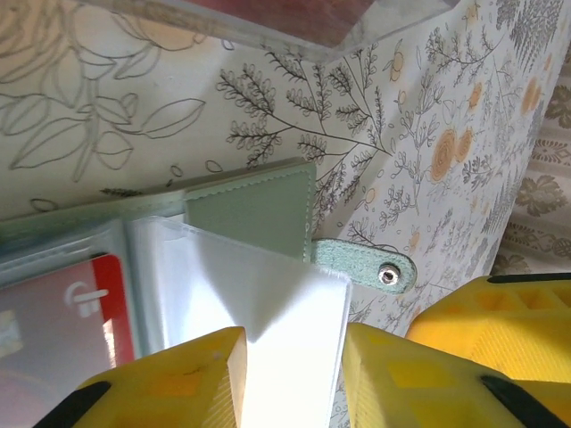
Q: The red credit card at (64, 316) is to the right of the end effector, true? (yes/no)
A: no
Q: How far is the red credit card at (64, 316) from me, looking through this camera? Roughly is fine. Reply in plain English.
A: The depth of the red credit card at (64, 316) is 8 cm.
